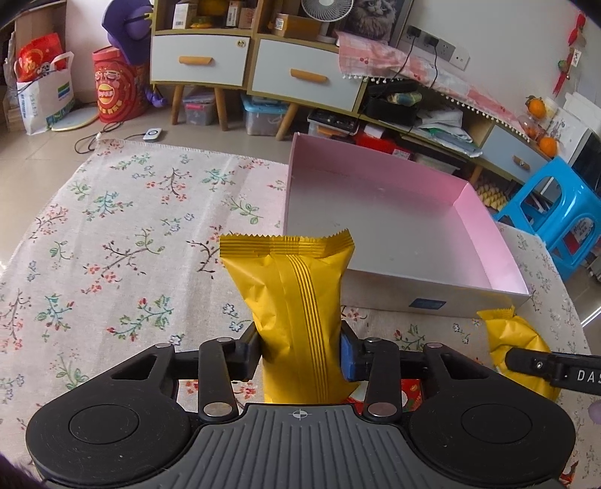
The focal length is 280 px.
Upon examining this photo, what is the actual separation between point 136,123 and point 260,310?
1.21m

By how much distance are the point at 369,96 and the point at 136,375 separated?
101.0 cm

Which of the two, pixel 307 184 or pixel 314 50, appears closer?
pixel 307 184

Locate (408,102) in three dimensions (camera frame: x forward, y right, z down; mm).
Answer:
(796, 363, -533)

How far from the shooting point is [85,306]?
0.551ft

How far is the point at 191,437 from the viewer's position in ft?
0.16

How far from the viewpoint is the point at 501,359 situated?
0.561ft

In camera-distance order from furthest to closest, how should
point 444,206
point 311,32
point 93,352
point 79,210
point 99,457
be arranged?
1. point 311,32
2. point 444,206
3. point 79,210
4. point 93,352
5. point 99,457

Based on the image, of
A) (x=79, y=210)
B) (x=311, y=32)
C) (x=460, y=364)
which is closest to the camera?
(x=460, y=364)

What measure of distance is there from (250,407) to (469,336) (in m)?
0.24

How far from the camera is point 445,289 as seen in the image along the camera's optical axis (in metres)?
0.20

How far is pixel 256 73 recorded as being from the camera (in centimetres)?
78.5

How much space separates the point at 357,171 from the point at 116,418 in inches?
13.56

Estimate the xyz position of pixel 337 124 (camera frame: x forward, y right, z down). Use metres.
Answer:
(0.931, 0.133, -0.491)

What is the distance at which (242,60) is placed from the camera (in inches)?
29.27

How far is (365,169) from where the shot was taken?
33.5 centimetres

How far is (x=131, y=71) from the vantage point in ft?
2.61

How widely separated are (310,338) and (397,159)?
28.0 cm

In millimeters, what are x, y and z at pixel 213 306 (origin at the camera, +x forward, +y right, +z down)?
(198, -64, 35)

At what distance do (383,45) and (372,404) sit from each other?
109.4cm

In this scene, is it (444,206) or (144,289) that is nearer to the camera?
(144,289)

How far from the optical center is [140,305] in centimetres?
18.3

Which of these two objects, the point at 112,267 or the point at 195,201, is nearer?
the point at 112,267
